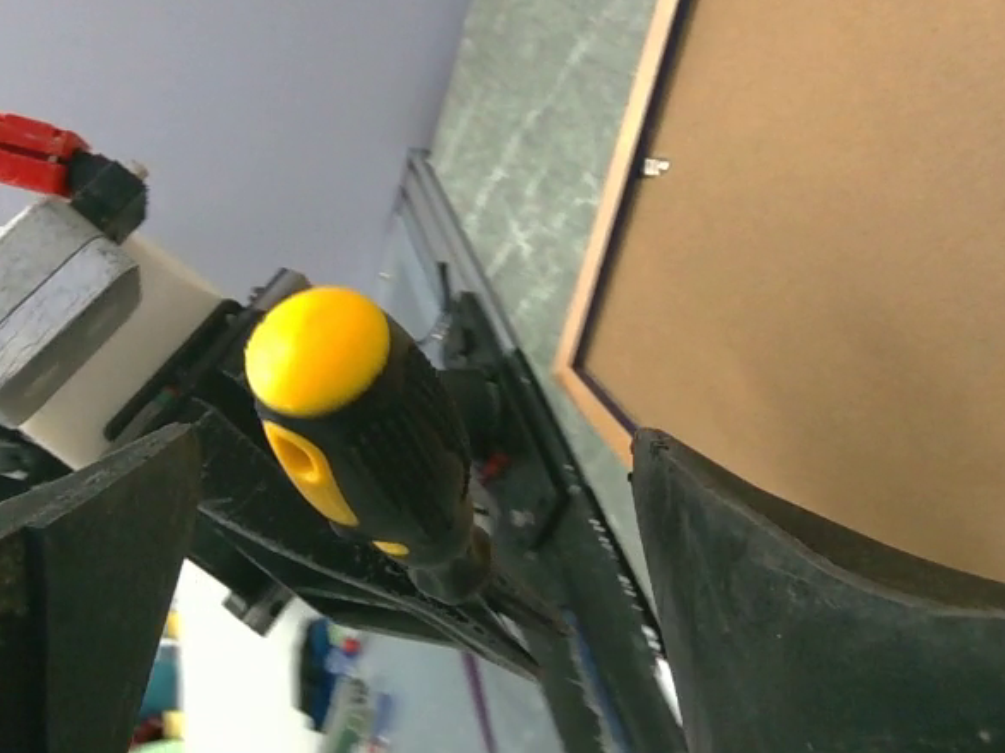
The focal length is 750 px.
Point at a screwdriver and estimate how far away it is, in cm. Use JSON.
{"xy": [355, 405], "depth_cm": 10.1}
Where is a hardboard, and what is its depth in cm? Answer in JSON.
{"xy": [865, 302], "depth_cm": 24.9}
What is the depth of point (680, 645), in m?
0.113
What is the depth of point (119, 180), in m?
0.163
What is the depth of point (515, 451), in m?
0.479
